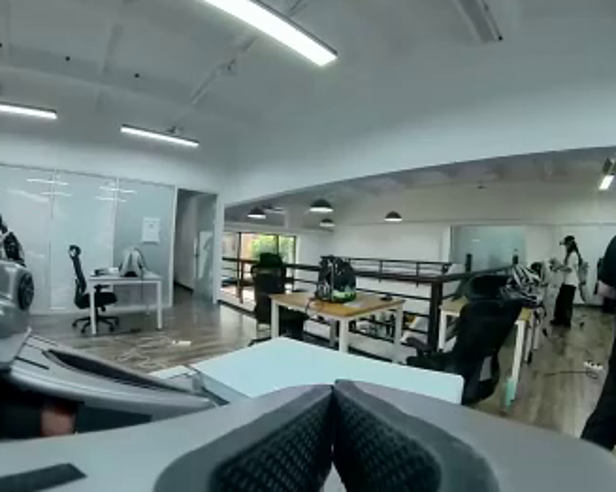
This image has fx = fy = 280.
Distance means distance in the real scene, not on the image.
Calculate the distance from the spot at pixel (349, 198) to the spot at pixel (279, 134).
Approx. 1.77 metres.

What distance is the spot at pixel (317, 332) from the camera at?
Approx. 3.63 metres.

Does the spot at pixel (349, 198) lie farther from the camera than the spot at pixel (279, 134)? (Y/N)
Y.

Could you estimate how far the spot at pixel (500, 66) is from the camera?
Approx. 2.04 metres.

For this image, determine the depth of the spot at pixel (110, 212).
Approx. 4.33 metres.

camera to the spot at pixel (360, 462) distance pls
Approx. 0.09 metres.

